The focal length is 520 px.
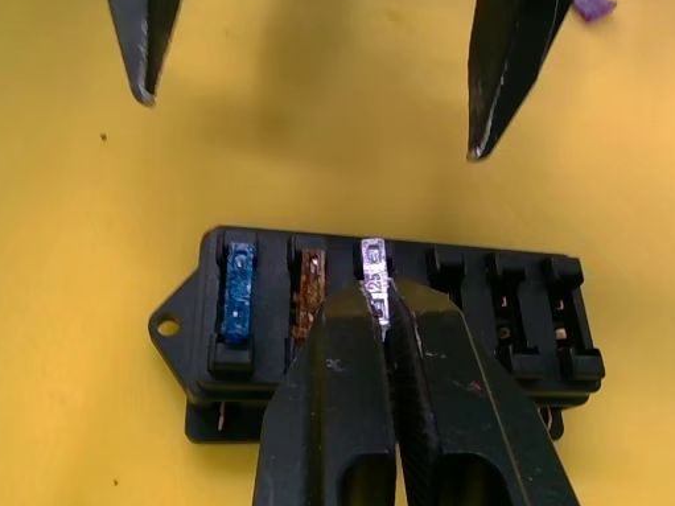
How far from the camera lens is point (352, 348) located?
7.0cm

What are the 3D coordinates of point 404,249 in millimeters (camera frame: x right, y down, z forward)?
(16, -1, 124)

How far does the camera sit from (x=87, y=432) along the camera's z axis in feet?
0.368

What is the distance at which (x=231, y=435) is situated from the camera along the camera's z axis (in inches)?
4.43

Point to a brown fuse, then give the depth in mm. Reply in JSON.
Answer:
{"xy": [307, 293], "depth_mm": 111}

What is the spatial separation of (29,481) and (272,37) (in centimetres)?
14.3

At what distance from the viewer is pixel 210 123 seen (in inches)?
6.00

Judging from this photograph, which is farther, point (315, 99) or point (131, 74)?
point (315, 99)

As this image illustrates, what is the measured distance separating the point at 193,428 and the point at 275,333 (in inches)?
1.13

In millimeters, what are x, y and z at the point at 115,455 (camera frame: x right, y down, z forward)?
(-48, 44, 112)

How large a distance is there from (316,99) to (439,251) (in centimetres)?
7.3

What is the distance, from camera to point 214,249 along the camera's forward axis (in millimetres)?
114

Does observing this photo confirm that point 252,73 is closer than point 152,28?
No

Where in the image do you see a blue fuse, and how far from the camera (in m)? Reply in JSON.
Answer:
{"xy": [239, 293], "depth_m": 0.105}

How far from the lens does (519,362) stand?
0.113 meters

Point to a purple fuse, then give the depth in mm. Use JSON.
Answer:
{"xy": [593, 3], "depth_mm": 215}

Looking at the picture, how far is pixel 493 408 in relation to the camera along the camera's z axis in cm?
6.4

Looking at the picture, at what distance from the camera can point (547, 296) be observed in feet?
0.409

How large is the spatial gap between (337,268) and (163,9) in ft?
0.215

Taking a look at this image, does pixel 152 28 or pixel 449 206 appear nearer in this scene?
pixel 152 28
